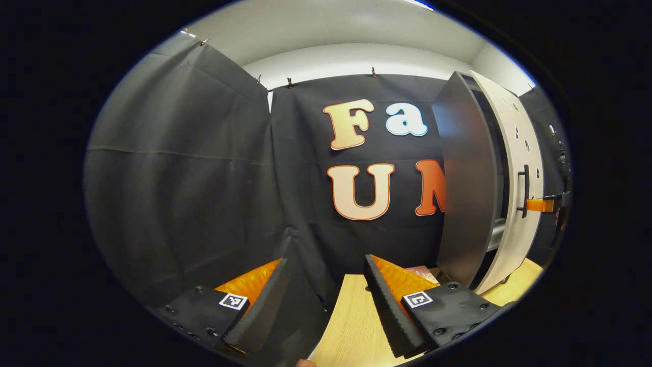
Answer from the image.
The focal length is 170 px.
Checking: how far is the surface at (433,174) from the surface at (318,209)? 682 millimetres
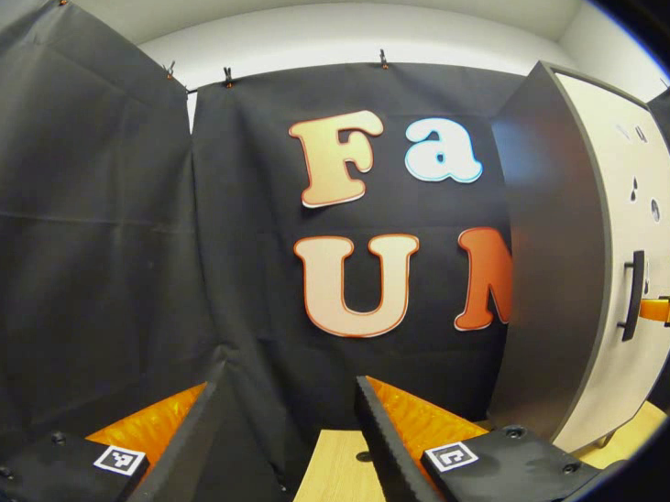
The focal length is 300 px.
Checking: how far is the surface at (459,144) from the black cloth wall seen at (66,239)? 1069 millimetres
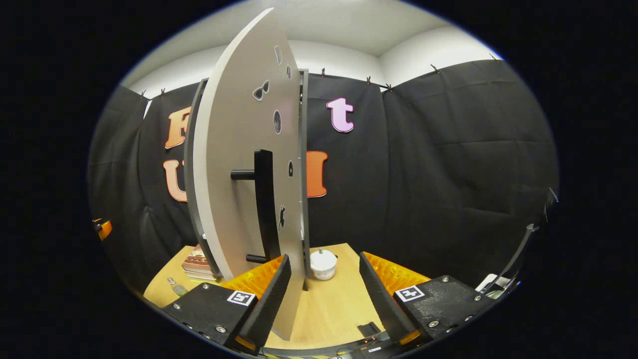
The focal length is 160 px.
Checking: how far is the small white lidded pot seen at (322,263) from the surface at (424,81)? 1436 millimetres
